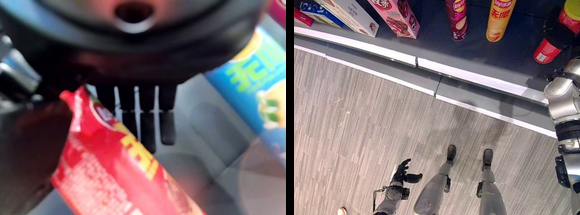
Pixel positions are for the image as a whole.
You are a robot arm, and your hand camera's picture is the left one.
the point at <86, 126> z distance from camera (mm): 93
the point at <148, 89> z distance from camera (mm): 103
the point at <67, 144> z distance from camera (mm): 89
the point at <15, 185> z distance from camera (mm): 61
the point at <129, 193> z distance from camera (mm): 81
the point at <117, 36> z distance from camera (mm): 45
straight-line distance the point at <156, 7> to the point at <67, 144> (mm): 89
